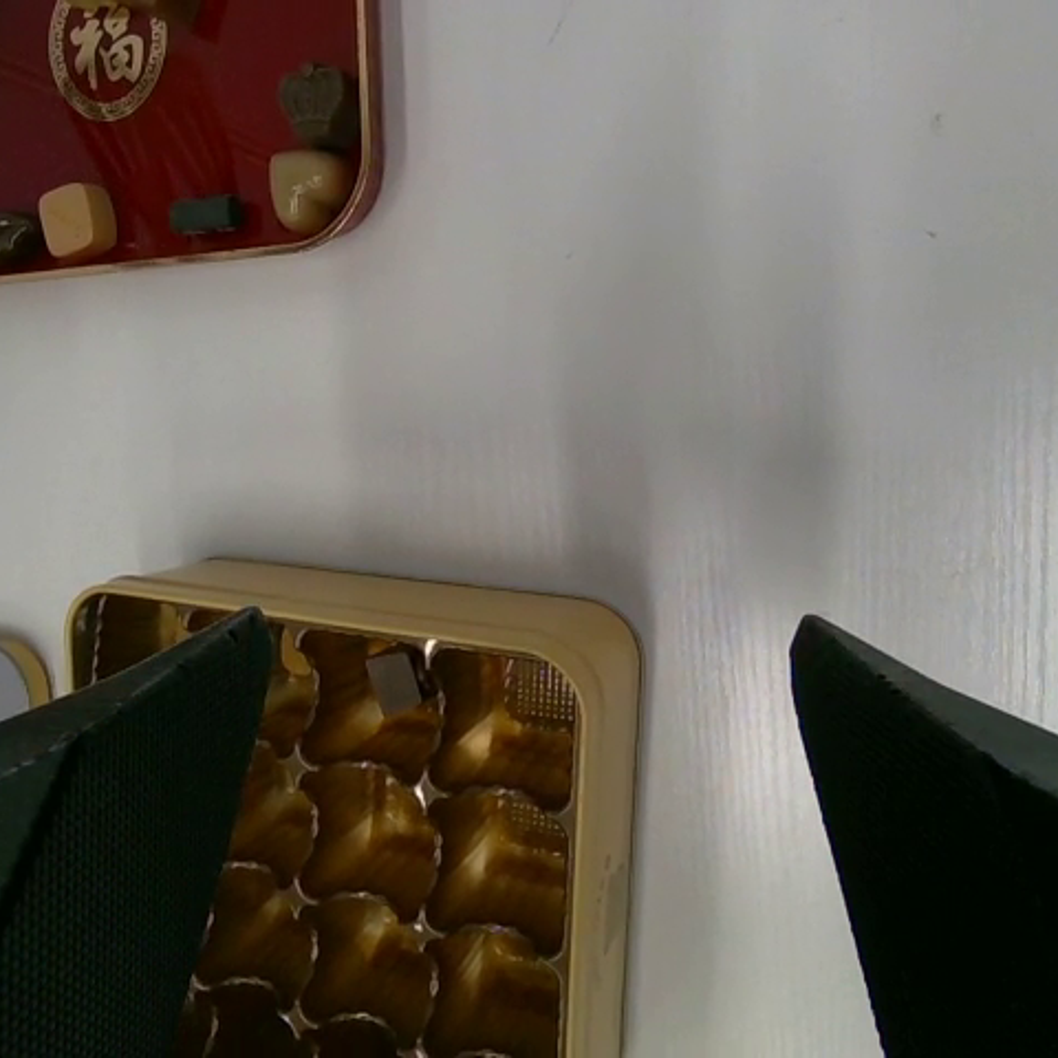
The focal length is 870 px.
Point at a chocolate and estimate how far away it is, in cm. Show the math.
Position in the image: (316, 93)
Opposite edges: (283, 108), (360, 108)
Size in the image = 360 − 283 = 77 px
True size ≈ 2.5 cm
Distance = focal length × true size ÷ size in the image = 870 × 2.5 ÷ 77 = 28.2 cm
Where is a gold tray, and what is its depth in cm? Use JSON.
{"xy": [424, 891], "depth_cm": 26.3}
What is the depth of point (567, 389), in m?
0.270
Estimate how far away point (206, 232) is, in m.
0.301
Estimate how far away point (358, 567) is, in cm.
30.5
